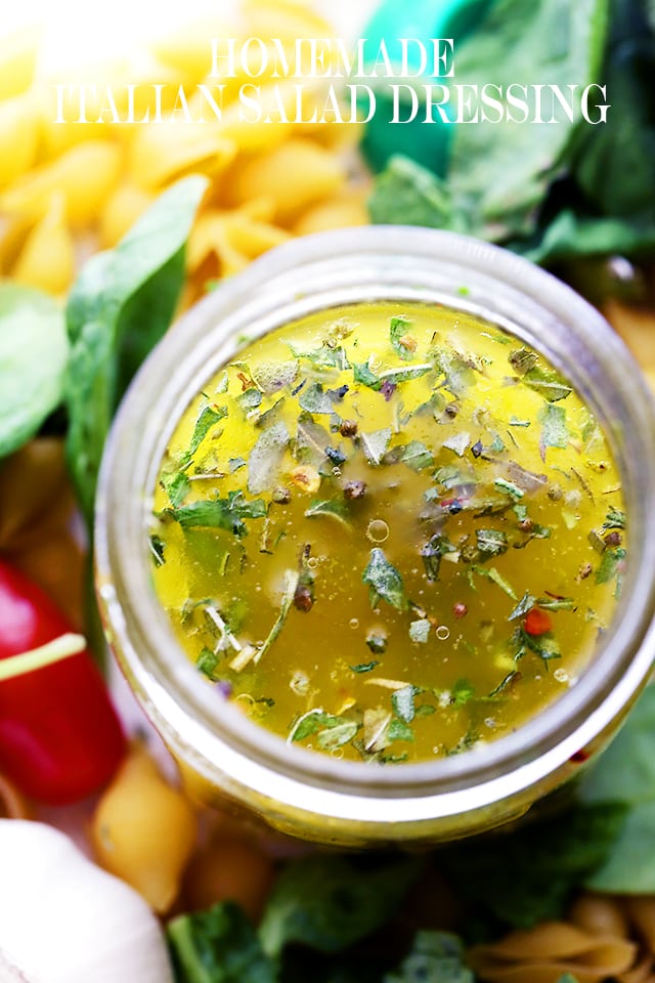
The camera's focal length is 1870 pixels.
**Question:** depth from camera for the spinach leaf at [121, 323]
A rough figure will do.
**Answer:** 27 cm

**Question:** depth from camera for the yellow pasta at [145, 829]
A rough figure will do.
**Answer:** 28 cm

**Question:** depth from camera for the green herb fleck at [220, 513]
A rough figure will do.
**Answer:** 24 cm

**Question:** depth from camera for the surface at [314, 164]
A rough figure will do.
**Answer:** 30 cm

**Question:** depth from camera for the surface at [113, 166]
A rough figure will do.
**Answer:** 30 cm

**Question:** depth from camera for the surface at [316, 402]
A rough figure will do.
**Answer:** 24 cm

